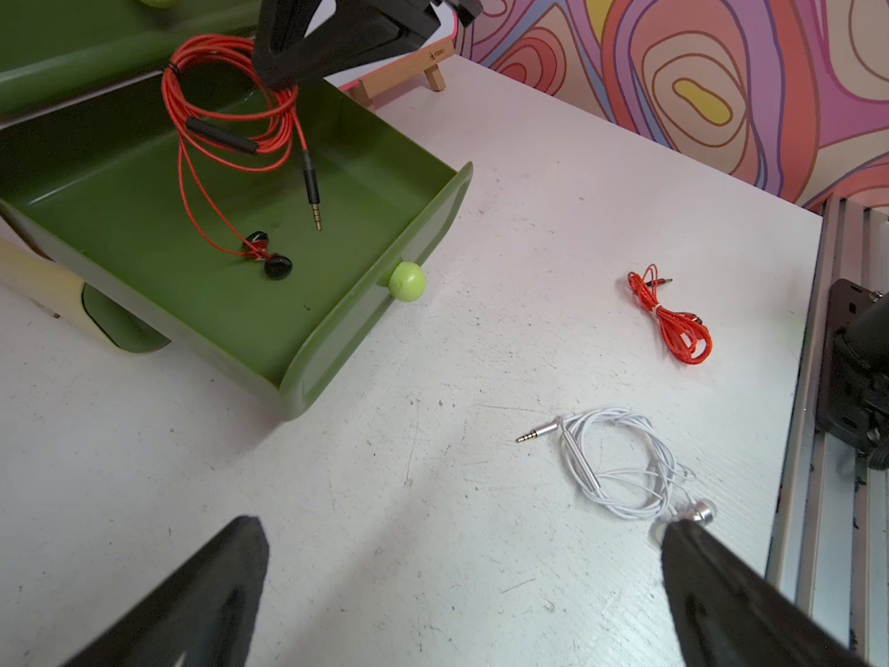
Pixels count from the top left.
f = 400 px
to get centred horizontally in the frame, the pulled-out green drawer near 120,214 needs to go right.
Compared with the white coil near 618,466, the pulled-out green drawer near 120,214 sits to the left in the photo.
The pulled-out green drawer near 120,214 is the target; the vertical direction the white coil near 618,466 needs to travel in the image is up.
